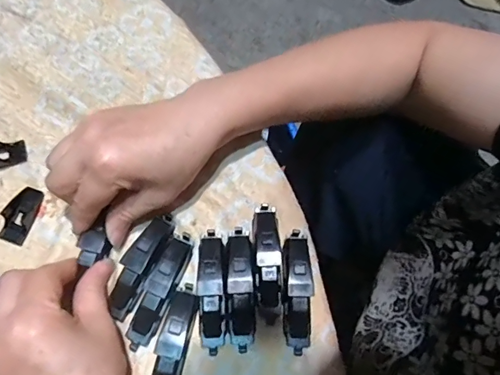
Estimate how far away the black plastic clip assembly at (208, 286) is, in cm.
28.8
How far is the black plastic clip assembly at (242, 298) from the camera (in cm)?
28.9
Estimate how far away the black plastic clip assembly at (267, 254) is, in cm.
29.9
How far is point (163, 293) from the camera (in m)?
0.28
